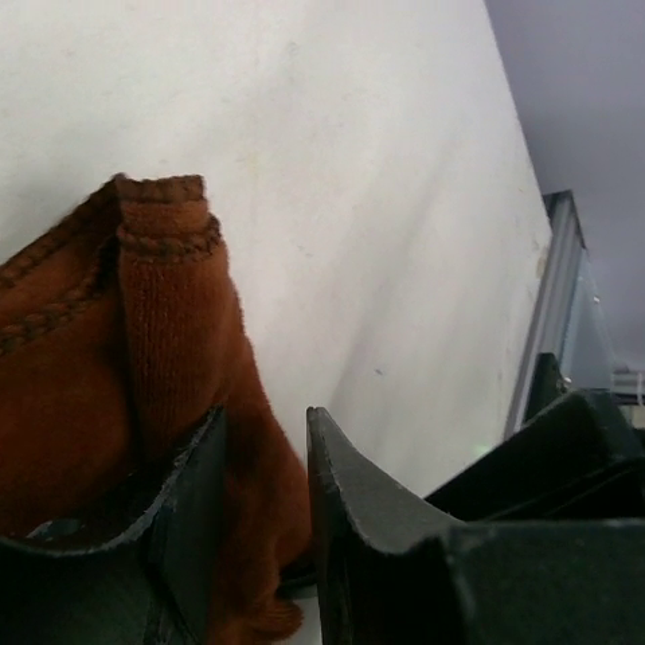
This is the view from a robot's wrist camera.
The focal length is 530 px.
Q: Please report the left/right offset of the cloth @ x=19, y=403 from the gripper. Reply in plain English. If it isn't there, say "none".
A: With respect to the gripper tips, the lateral displacement of the cloth @ x=19, y=403 is 5.3 centimetres left.
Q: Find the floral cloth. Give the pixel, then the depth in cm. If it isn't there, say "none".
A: none
